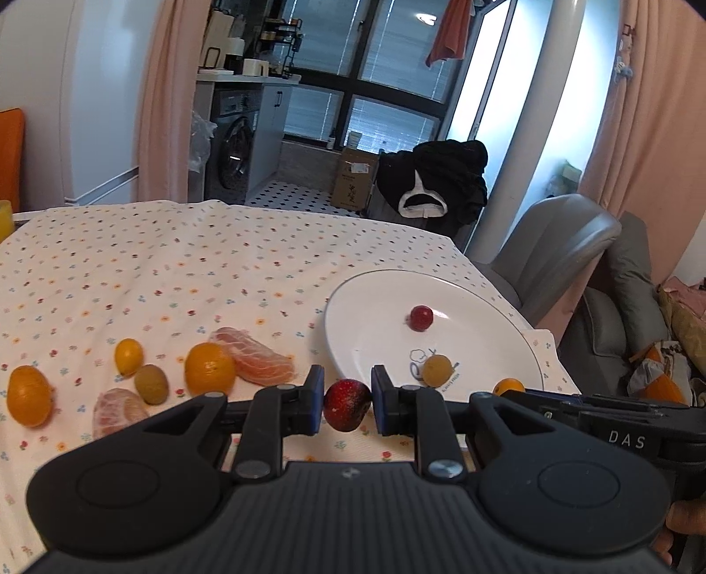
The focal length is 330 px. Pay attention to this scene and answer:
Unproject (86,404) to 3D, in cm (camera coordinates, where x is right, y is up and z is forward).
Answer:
(-18.6, -7.7, 16.6)

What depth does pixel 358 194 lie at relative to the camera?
2406 mm

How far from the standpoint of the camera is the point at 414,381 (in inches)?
10.50

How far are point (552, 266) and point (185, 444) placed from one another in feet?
3.599

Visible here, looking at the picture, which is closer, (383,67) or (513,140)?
(513,140)

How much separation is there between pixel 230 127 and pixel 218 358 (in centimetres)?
166.5

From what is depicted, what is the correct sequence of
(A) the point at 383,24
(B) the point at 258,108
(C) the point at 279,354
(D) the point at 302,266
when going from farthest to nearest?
1. (A) the point at 383,24
2. (B) the point at 258,108
3. (D) the point at 302,266
4. (C) the point at 279,354

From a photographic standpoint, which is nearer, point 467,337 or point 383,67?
point 467,337

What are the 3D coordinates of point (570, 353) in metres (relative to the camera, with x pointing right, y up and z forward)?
(0.907, -0.238, 1.119)

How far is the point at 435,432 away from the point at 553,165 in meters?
1.374

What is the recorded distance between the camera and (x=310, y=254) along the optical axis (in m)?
0.400

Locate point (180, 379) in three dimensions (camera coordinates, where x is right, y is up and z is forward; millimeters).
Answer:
(-125, -62, 214)

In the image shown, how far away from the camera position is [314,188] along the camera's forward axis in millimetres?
2697

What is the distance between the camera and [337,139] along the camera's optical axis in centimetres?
253.7

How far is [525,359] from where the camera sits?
282mm

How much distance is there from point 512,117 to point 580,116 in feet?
1.029

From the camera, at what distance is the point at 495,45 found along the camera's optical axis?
1402 mm

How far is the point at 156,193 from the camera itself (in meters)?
1.014

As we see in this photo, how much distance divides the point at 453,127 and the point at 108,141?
2230 millimetres

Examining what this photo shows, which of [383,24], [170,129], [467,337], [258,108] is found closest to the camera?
[467,337]

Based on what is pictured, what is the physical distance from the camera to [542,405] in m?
0.157

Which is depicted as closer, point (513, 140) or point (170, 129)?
point (170, 129)

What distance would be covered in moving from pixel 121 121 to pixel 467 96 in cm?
211.9
